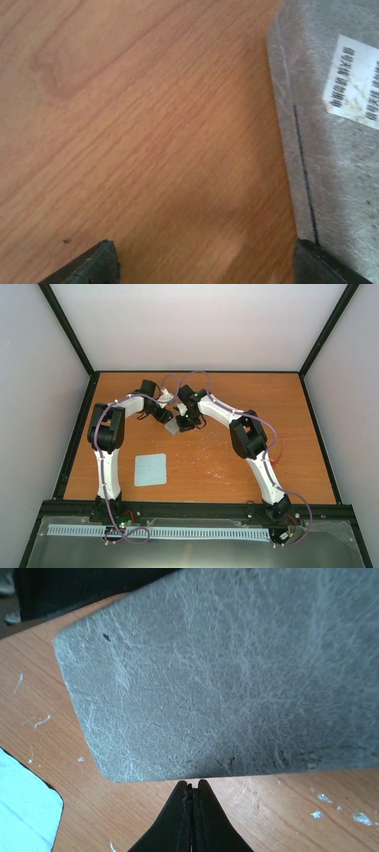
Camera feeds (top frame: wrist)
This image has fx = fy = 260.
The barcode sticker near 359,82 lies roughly 77 millimetres from the fingertips.
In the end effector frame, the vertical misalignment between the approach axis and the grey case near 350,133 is 47 millimetres up.
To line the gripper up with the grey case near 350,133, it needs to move 43 millimetres to the right.
